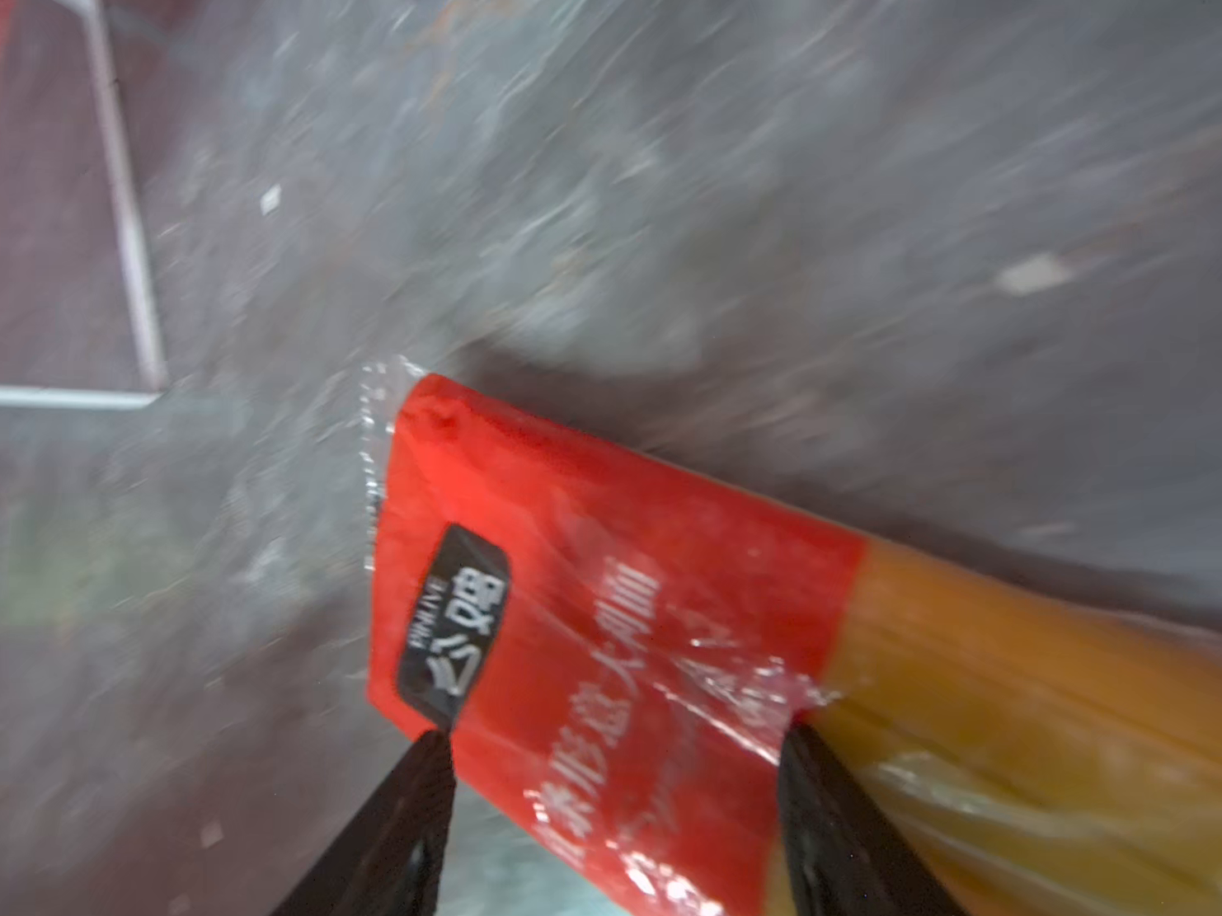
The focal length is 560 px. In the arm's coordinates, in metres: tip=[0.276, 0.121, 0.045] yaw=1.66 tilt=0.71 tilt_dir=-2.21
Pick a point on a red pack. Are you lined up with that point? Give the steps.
Red pack: pixel (596, 582)
Where the gripper would land if lowered straight down: (619, 746)
Error right in the image: about -0.007 m
Error up in the image: about 0.027 m
Image right, in the arm's axes = (cos(yaw), sin(yaw)) = (cos(1.66), sin(1.66)) = (-0.089, 0.996)
Image up, in the arm's axes = (-sin(yaw), cos(yaw)) = (-0.996, -0.089)
Move = error right * image right + error up * image up = -0.007 * (-0.089, 0.996) + 0.027 * (-0.996, -0.089) = (-0.026, -0.009) m
Goal = tip + move = (0.276, 0.121) + (-0.026, -0.009) = (0.250, 0.112) m
Length of the move = sqrt((-0.026)^2 + (-0.009)^2) = 0.028 m
Lined up (within 0.02 m)? 0.028 >= 0.02, so no
